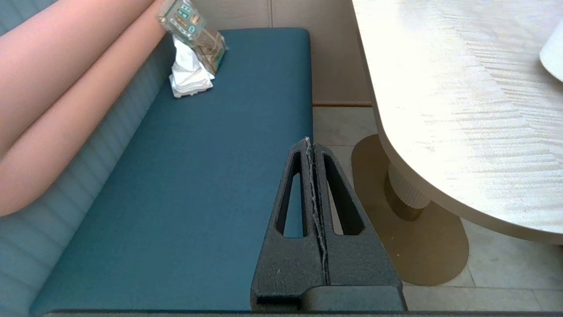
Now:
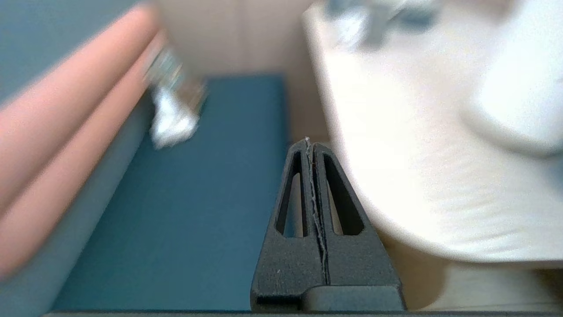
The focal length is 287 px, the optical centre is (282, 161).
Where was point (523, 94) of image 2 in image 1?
out of view
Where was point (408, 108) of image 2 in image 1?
[457, 58]
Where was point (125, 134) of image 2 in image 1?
[141, 82]
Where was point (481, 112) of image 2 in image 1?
[552, 64]
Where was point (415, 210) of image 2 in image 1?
[462, 170]
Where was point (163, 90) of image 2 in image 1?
[181, 37]
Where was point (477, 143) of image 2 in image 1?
[542, 101]
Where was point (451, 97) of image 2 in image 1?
[510, 49]
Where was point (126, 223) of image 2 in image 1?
[139, 173]
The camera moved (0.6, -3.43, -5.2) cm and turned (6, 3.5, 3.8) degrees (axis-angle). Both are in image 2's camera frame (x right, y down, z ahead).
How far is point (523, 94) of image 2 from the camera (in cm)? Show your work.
Same point in image 1: out of view, so can't triangulate
Depth: about 42.9 cm
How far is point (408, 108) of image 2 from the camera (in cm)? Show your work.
Same point in image 1: (457, 58)
Lens distortion: small
Corrected for the turn = (457, 58) rotated by (-6, -3.5, -3.8) degrees = (423, 84)
Shift in y = 84 - 108 = -24 px
Pixels from centre = 84 - 161 = -77 px
Depth = (focal length * move down - pixels from centre * move ahead) / shift = (287 * (-3.43) - (-77) * (-5.2)) / (-24) = (-984.41 - 400.4) / (-24) = -1384.81 / (-24) = 57.7 cm
